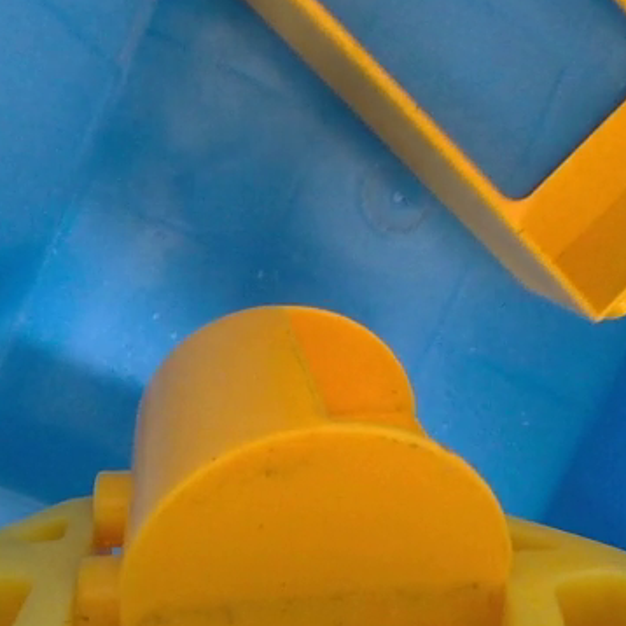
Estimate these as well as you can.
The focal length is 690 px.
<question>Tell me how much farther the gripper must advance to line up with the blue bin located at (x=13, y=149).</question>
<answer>about 0.071 m</answer>
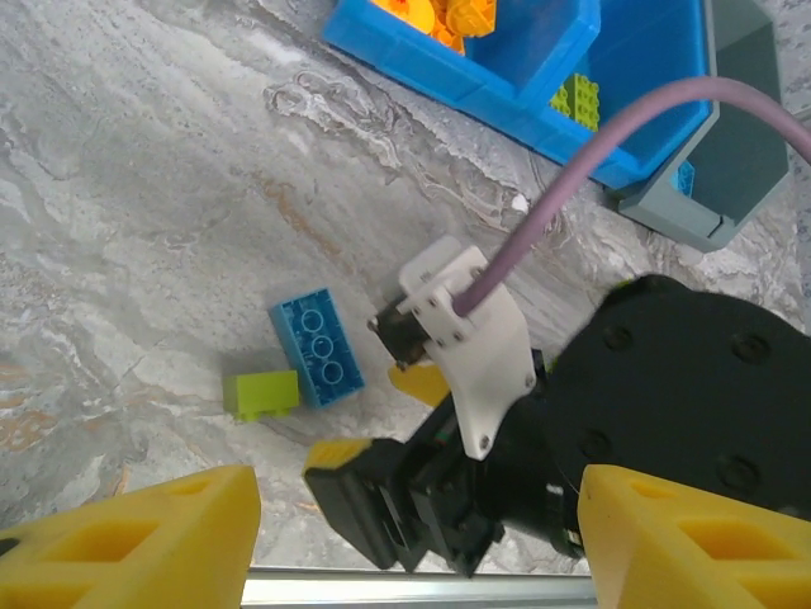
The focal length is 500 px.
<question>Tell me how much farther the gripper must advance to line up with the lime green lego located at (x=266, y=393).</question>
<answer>about 0.141 m</answer>
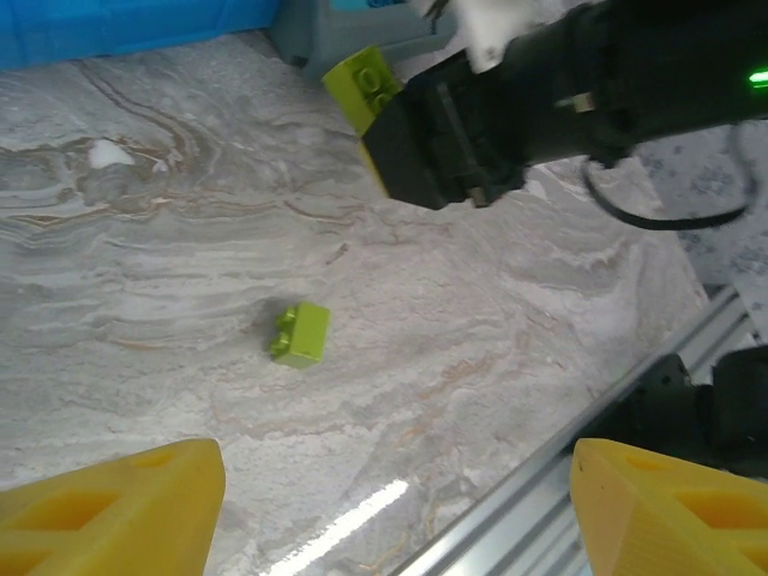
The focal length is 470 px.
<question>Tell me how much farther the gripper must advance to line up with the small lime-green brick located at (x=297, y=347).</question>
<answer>about 0.151 m</answer>
